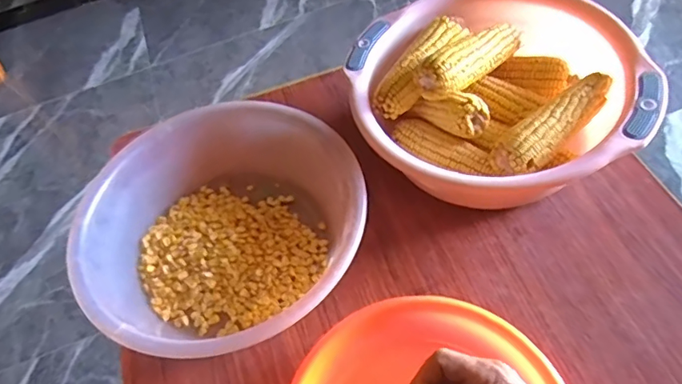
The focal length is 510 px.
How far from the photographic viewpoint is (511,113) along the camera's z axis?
1.861ft

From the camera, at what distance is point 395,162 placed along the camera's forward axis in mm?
489

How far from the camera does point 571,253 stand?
1.690 ft

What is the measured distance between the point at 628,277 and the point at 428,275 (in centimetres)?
19.1

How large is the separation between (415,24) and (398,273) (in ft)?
0.976

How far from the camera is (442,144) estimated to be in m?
0.551

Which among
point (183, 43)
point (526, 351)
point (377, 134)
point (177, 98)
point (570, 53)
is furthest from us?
point (183, 43)

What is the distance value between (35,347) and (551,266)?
102.1cm

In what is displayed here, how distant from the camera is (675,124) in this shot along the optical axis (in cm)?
131.4

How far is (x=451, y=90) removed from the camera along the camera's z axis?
20.42 inches

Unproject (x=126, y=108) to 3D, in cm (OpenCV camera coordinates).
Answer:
(-60.7, -23.6, 143.4)

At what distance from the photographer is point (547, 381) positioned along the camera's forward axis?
42.9 cm

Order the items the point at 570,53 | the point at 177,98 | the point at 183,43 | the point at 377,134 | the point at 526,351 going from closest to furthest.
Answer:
the point at 526,351 → the point at 377,134 → the point at 570,53 → the point at 177,98 → the point at 183,43

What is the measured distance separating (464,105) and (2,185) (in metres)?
1.269

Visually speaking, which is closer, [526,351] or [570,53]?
[526,351]

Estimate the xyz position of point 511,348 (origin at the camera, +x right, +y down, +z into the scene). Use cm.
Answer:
(15.1, 13.8, 44.8)

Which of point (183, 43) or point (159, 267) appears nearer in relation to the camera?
point (159, 267)

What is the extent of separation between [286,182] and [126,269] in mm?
200

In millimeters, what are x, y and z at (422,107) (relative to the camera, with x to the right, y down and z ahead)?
(94, -98, 591)

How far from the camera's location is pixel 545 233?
0.531 metres

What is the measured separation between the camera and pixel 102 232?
1.720ft

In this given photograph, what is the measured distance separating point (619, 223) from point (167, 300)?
47.4 cm

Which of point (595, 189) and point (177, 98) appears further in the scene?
point (177, 98)
